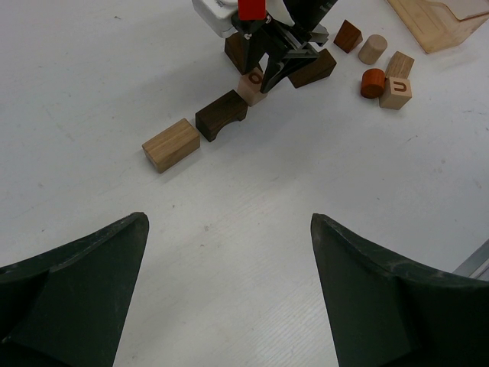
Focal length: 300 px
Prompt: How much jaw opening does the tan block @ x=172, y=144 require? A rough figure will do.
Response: approximately 4 centimetres

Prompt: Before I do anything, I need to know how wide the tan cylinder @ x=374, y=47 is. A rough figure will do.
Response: approximately 3 centimetres

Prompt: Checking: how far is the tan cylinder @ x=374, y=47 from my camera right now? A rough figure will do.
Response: approximately 42 centimetres

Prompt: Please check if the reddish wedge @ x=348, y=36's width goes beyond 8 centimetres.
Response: no

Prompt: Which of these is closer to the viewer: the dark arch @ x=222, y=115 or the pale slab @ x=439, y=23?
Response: the dark arch

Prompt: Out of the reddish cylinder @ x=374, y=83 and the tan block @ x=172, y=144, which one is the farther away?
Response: the reddish cylinder

